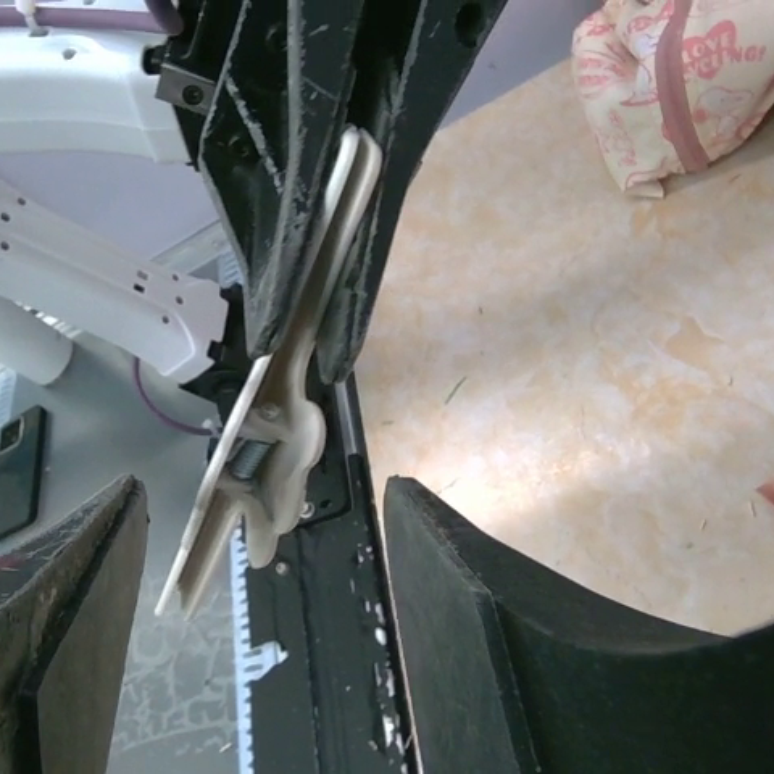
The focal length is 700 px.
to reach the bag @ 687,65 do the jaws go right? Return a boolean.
True
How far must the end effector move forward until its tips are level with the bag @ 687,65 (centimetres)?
Approx. 35.7 centimetres.
